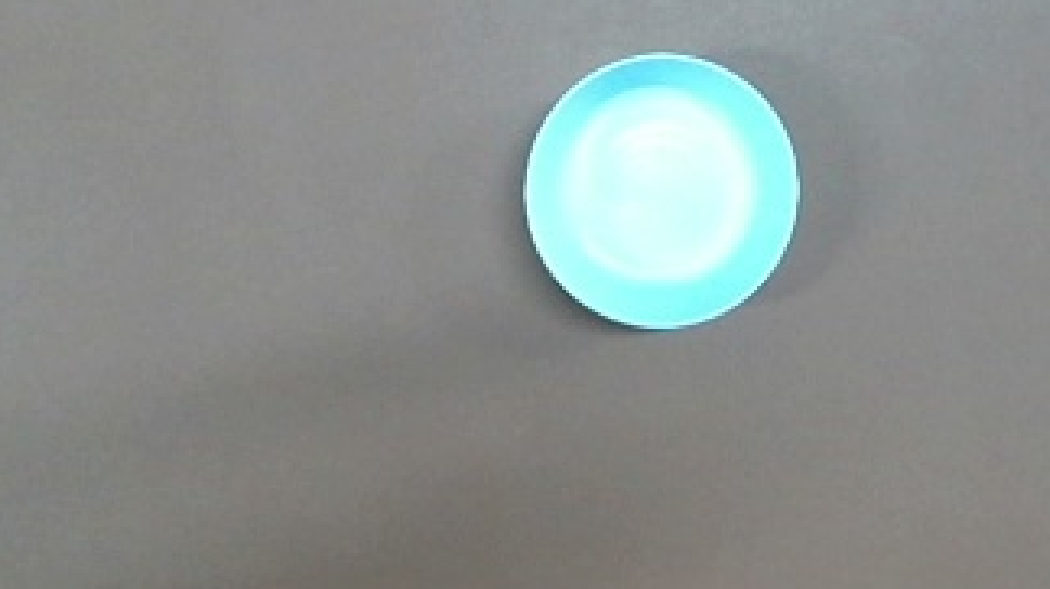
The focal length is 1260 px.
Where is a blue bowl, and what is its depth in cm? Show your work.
Location: (661, 190)
Edge pixels: (663, 53), (663, 330)
Span in pixels = 330 - 53 = 277 px
Real span ≈ 12.6 cm
Distance from the camera = focal length · real span / span in pixels = 1260 · 12.6 / 277 = 57.3 cm
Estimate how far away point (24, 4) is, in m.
0.584
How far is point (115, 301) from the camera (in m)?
0.611
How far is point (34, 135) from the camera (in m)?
0.596
